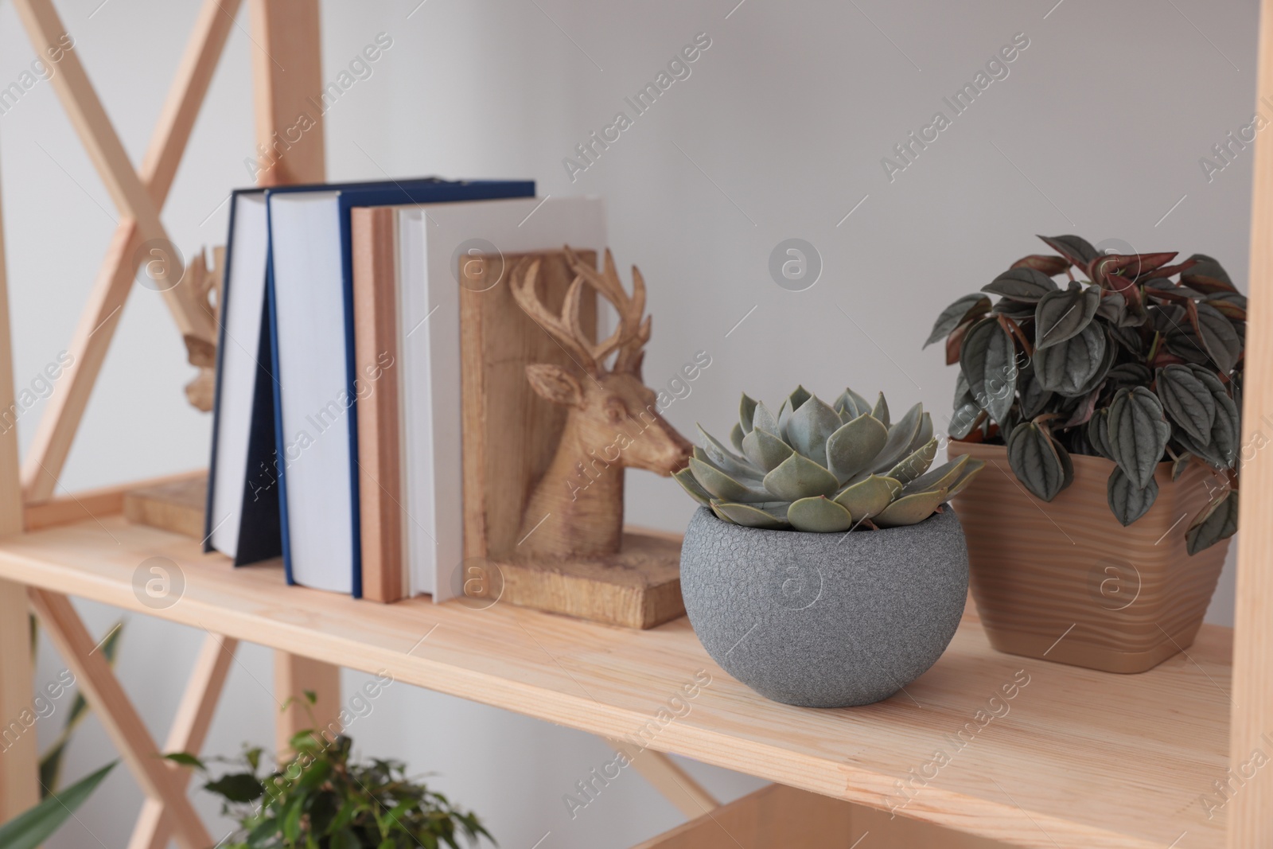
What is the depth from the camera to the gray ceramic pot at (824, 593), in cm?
53.8
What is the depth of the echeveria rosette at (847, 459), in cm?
55.1
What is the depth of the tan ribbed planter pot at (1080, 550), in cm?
60.2
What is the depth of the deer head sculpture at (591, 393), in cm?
73.0
